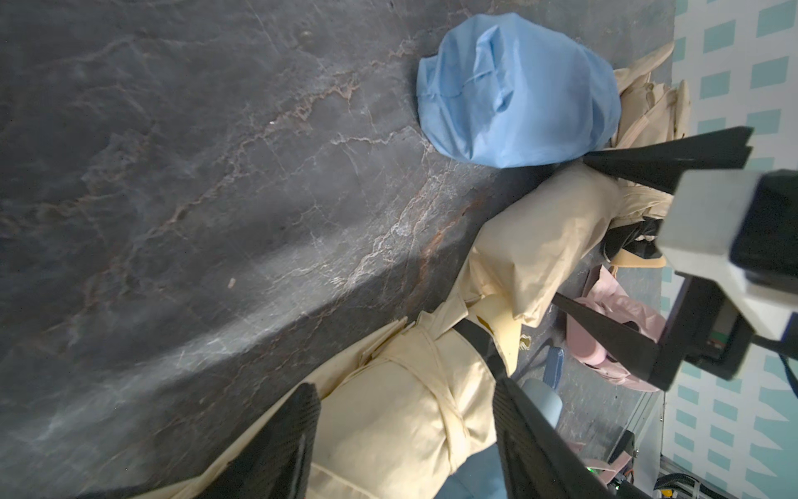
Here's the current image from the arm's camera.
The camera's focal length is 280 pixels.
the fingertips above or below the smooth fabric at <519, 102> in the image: below
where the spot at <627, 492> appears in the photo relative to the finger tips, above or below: below
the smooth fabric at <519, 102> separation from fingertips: 0.123m
